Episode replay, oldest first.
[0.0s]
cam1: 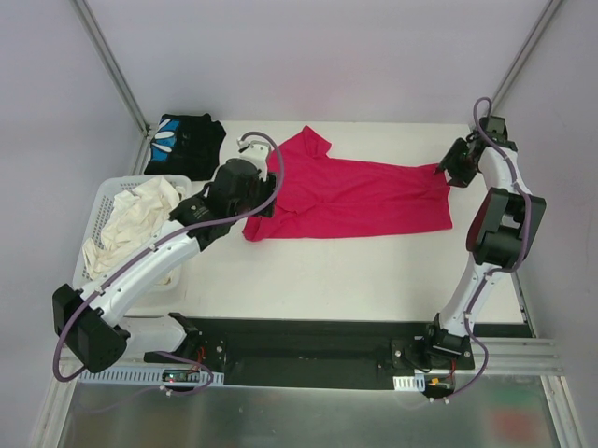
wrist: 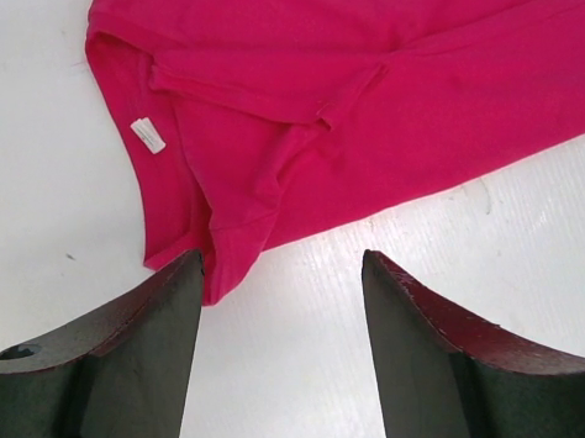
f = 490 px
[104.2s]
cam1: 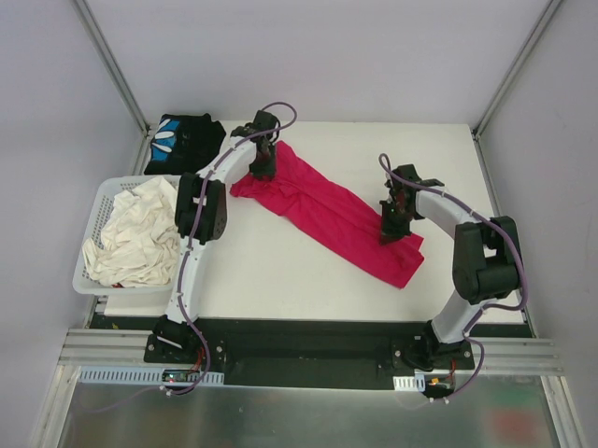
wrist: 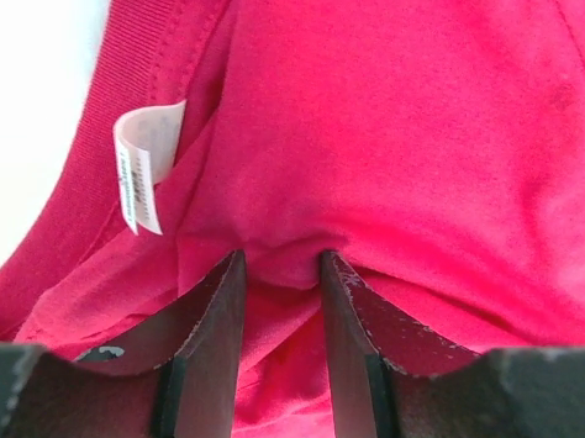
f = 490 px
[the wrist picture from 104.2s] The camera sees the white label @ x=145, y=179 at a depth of 11.3 centimeters.
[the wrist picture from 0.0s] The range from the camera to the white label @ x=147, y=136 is 34.6 centimeters.
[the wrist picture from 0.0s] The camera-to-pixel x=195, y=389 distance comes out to 35.4 centimeters.
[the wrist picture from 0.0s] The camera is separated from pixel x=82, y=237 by 35.5 centimeters.
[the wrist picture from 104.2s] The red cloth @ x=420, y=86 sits 12.1 centimeters from the camera.
